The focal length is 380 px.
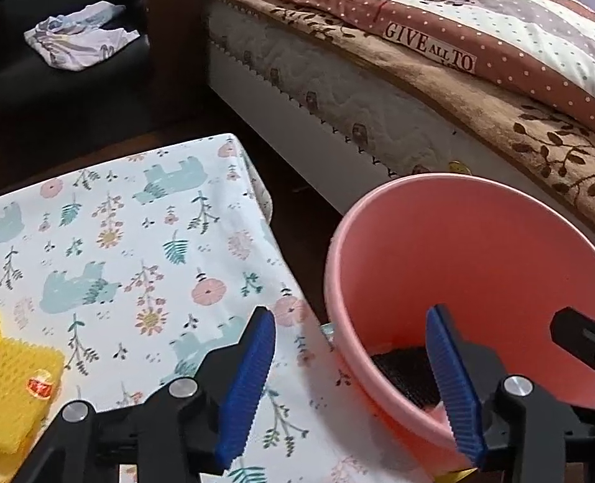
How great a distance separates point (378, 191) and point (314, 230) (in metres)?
0.674

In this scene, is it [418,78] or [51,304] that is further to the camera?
[418,78]

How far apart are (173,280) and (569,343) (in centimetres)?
23.6

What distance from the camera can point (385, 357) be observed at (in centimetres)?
37.4

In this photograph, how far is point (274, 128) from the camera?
0.956 metres

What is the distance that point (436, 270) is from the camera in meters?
0.332

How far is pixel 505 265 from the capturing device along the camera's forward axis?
1.000ft

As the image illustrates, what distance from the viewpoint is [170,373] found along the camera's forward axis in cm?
20.8

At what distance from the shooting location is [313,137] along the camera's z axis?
2.724ft

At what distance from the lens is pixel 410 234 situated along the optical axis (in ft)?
0.993

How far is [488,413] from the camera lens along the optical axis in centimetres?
6.9

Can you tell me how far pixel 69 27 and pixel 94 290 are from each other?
1.143m

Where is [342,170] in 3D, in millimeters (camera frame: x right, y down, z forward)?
(92, -147, 778)

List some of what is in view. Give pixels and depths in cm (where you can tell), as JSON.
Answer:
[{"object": "bed", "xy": [418, 96], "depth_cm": 52.7}, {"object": "floral cloth", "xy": [138, 232], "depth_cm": 27.7}, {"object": "black foam mesh", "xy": [406, 372]}, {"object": "black armchair", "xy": [64, 2], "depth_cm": 102.6}, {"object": "pink bin", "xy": [480, 232], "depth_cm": 30.3}, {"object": "yellow foam net", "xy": [14, 388]}]

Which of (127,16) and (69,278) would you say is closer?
(69,278)

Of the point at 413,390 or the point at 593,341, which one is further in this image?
the point at 413,390

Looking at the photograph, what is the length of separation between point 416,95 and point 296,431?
503 mm

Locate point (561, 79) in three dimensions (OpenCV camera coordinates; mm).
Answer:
(354, -220, 396)
